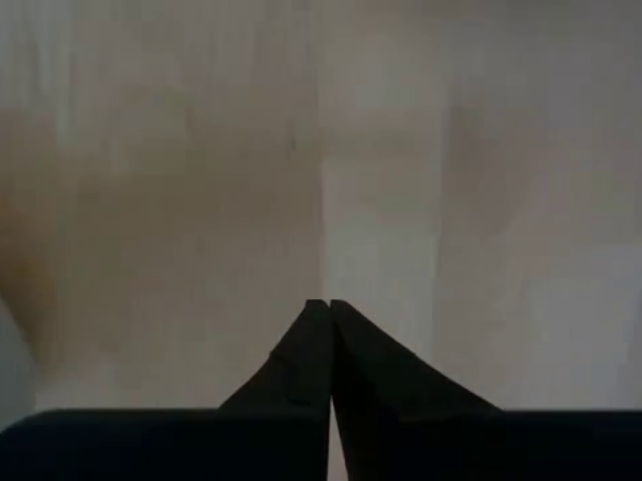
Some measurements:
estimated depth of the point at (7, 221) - 5.8 in
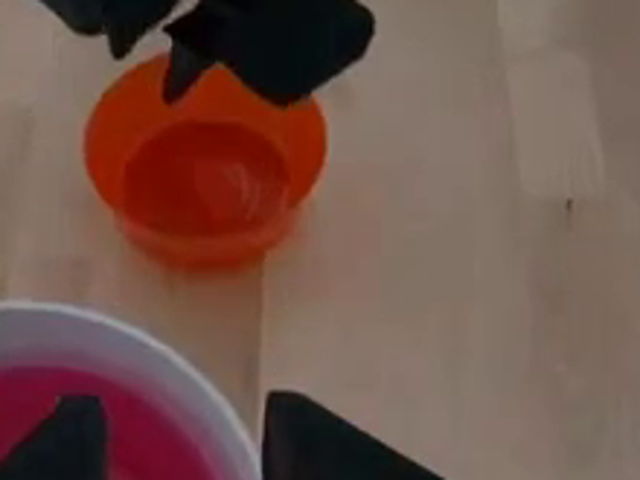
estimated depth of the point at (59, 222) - 19.1 in
